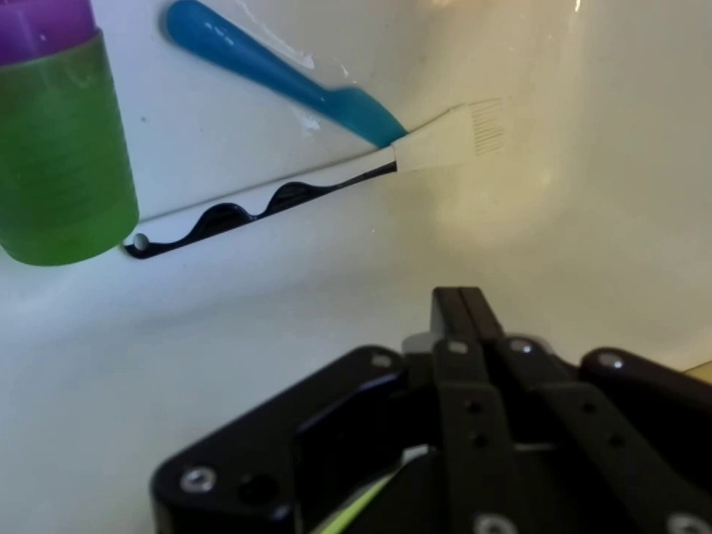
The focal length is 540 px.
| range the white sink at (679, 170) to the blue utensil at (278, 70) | 252 millimeters |
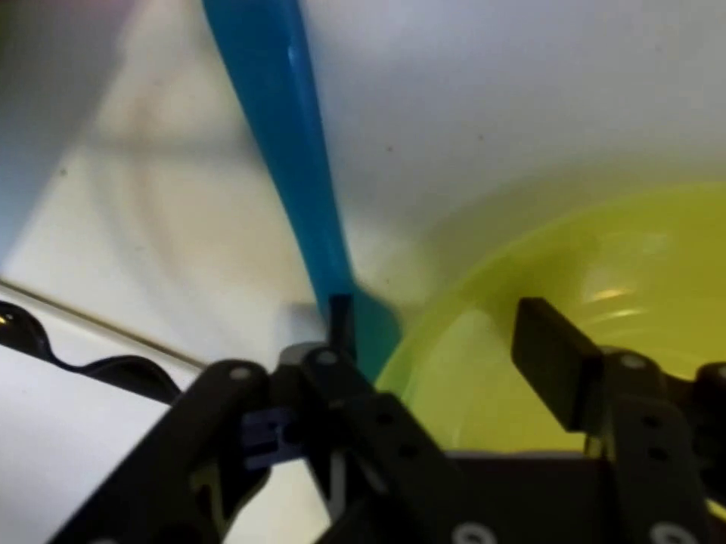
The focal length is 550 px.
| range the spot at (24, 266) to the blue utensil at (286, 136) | 92 millimeters |
